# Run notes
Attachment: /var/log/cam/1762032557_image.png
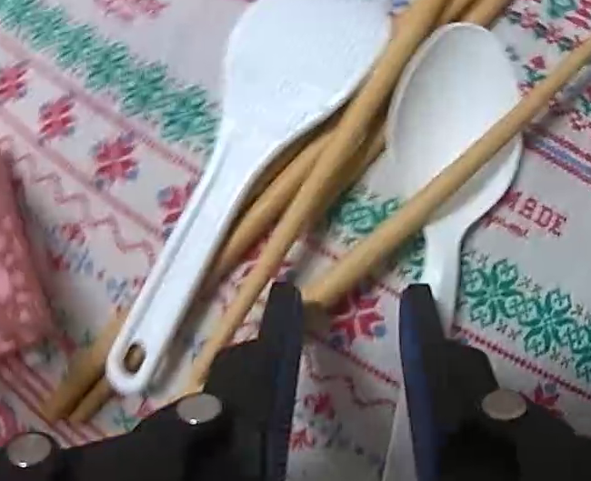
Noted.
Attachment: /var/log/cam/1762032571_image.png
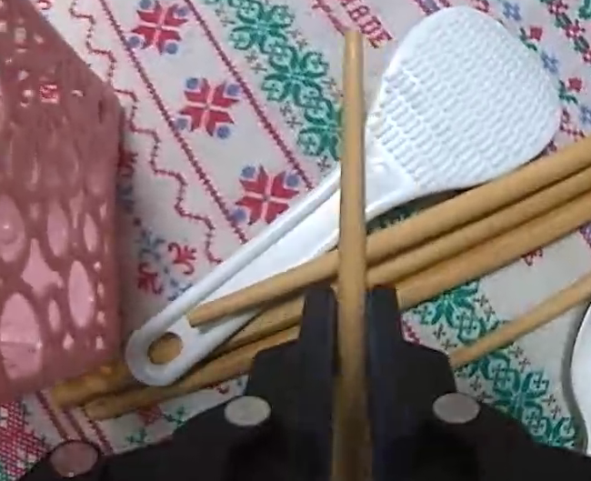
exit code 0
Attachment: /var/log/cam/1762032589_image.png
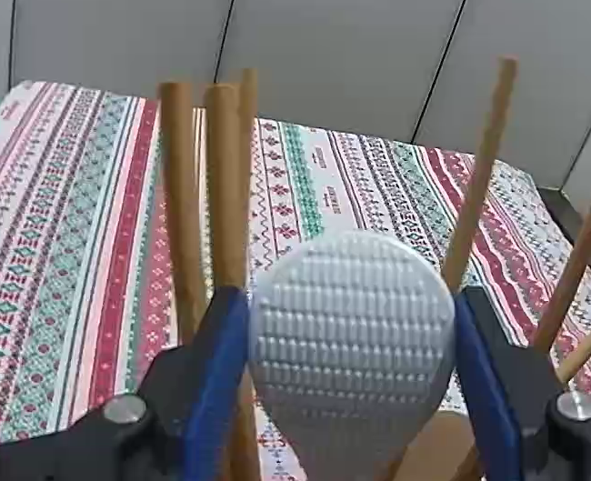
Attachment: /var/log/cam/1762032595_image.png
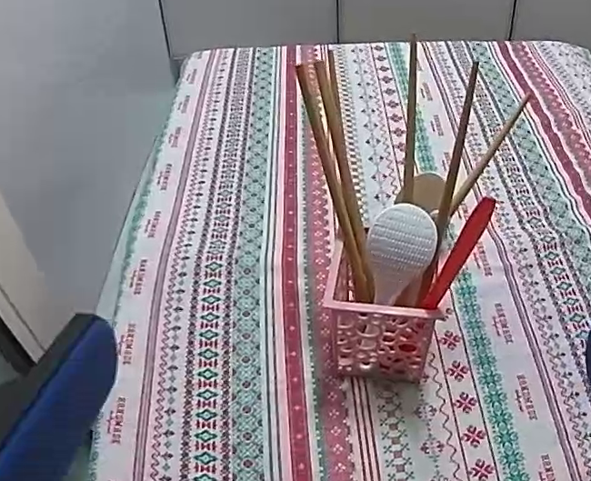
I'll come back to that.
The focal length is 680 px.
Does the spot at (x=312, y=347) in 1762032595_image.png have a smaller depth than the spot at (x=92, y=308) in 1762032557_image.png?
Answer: No
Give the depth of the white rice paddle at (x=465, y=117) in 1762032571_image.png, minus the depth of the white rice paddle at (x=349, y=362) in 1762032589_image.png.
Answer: 0.073 m
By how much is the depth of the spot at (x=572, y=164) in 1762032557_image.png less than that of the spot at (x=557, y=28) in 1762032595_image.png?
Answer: 1.043 m
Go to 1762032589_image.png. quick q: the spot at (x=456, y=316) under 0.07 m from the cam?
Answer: No
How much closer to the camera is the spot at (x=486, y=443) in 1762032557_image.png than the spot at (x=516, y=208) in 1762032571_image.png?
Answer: 0.106 m
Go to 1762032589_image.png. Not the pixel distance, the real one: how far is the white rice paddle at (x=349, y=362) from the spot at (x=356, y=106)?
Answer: Approx. 1.015 m
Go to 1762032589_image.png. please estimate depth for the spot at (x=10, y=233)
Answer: Approx. 0.476 m
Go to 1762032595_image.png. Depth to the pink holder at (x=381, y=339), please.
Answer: Approx. 0.431 m
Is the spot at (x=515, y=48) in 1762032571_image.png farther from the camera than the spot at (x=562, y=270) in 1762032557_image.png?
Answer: Yes
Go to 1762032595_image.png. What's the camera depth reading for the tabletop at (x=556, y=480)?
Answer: Approx. 0.411 m
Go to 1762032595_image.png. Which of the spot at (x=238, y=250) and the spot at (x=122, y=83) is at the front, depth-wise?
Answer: The spot at (x=238, y=250)
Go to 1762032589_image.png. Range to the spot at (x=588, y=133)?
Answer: Approx. 1.228 m
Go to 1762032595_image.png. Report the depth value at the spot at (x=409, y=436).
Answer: Approx. 0.455 m
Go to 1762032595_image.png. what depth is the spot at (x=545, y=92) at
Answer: Approx. 0.789 m
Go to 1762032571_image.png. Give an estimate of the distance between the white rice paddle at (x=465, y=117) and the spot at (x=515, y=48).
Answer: Approx. 0.034 m
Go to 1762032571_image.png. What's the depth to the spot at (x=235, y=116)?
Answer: Approx. 0.196 m
